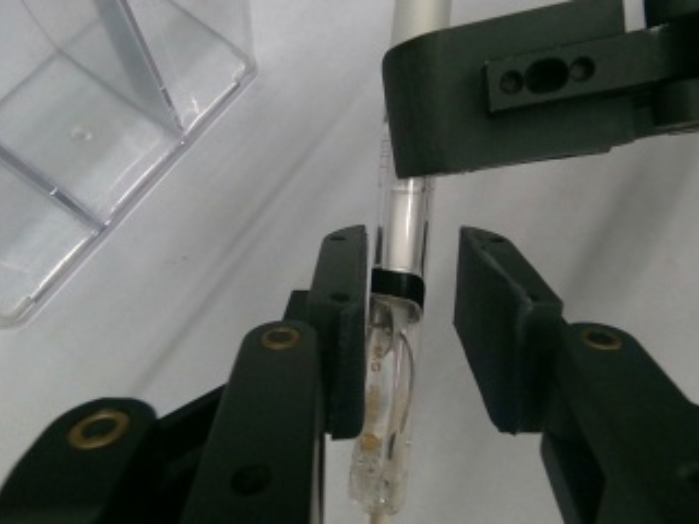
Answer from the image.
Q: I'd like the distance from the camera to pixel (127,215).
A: 16.6 centimetres, roughly.
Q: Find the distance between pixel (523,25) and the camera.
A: The camera is 7.2 centimetres from pixel (523,25).
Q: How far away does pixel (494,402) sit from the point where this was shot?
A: It's roughly 8.3 centimetres from the lens.
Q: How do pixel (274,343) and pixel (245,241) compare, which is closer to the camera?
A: Pixel (274,343) is closest.
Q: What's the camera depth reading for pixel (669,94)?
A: About 6.7 centimetres from the camera.
